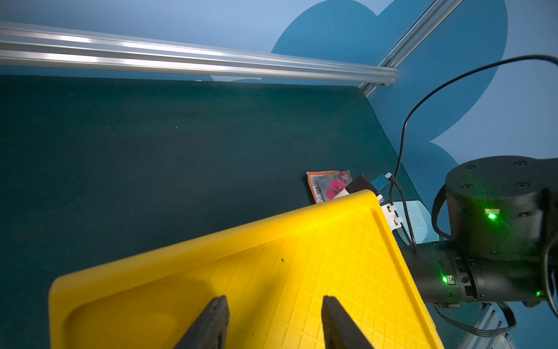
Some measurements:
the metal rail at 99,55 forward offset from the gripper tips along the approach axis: 260 millimetres.
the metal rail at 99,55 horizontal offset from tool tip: Left 249 millimetres.
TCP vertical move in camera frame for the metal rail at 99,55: Up.
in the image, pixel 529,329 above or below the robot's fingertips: Below.
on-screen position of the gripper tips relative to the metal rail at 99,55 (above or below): Below.
